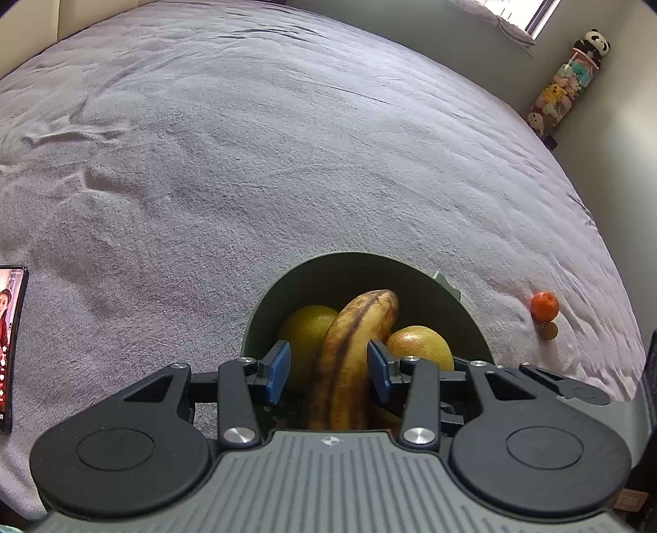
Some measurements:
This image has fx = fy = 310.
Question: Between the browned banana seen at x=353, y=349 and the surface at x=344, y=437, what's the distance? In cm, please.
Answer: 10.0

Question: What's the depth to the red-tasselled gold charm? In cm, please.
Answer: No red-tasselled gold charm in view

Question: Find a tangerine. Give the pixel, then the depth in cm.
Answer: x=544, y=306, 35.8 centimeters

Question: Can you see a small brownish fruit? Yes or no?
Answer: Yes

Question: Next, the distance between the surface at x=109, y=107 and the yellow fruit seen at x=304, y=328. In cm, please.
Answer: 45.7

